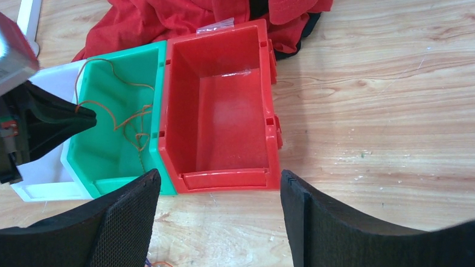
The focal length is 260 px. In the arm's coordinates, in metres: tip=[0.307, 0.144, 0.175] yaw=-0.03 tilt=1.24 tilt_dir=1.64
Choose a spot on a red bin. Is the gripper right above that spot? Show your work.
Red bin: at (231, 114)
Going straight down, the gripper lands at: (267, 208)
Offset right in the picture ≈ -0.042 m
Offset up in the picture ≈ 0.121 m
Picture right, in the arm's axes = (cos(yaw), sin(yaw)) = (cos(-0.03), sin(-0.03)) = (1.000, -0.030)
Picture up, in the arm's axes = (-sin(yaw), cos(yaw)) = (0.030, 1.000)
Move = offset right × picture right + offset up × picture up = -0.042 × (1.000, -0.030) + 0.121 × (0.030, 1.000) = (-0.038, 0.122) m
New position = tip + move = (0.307, 0.144) + (-0.038, 0.122) = (0.269, 0.266) m
Distance to move = √((-0.038)² + 0.122²) = 0.128 m
Lined up (within 0.02 m)? 0.128 ≥ 0.02, so no
